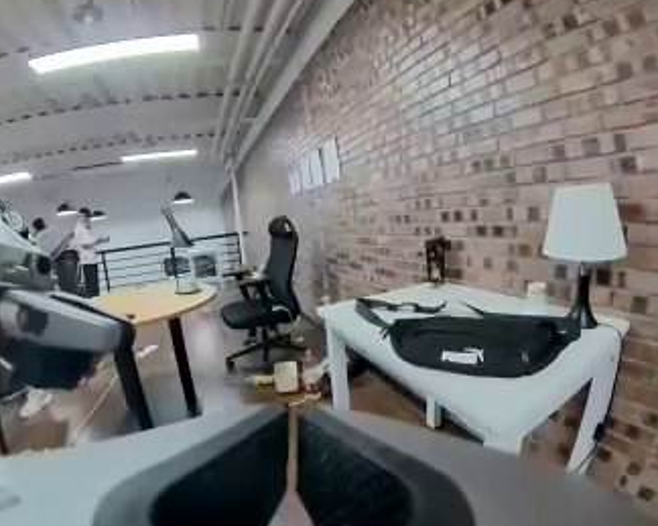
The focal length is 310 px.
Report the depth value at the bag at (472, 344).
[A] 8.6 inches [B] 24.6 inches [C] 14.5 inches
[B]
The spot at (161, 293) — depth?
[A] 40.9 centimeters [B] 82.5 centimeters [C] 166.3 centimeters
[C]
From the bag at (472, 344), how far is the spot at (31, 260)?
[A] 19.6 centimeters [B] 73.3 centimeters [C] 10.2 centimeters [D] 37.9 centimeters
[B]
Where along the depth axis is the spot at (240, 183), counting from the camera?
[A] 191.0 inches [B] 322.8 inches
[A]
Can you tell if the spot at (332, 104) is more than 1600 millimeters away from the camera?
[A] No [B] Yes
[B]
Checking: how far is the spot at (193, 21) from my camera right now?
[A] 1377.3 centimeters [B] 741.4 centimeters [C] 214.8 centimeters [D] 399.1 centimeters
[C]
